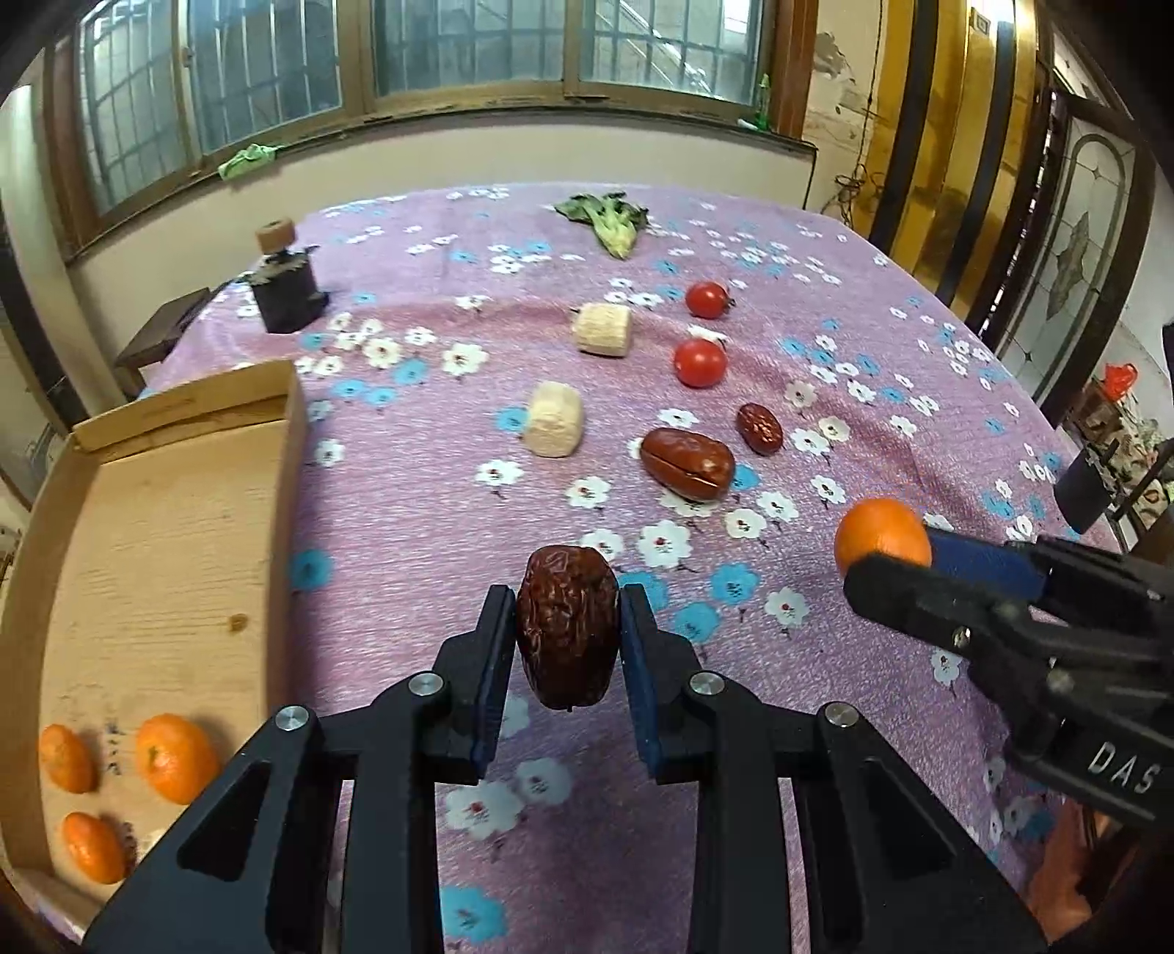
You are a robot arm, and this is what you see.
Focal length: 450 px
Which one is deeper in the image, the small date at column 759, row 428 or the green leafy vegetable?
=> The green leafy vegetable.
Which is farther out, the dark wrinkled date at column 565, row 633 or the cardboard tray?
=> The cardboard tray.
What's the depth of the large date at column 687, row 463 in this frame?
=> About 195 mm.
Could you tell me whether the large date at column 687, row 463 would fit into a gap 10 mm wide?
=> Nope.
